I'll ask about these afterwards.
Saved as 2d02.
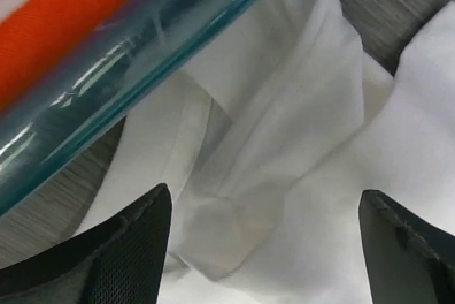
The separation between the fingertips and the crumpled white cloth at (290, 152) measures 0.019 metres.
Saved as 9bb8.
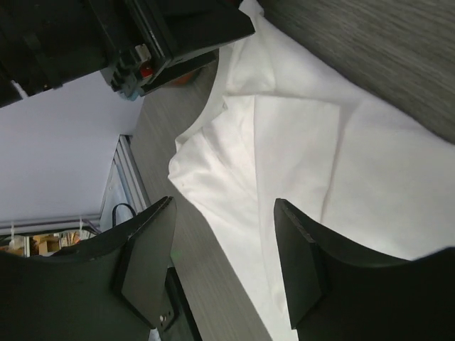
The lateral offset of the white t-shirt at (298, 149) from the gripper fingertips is 0.059 metres to the right.
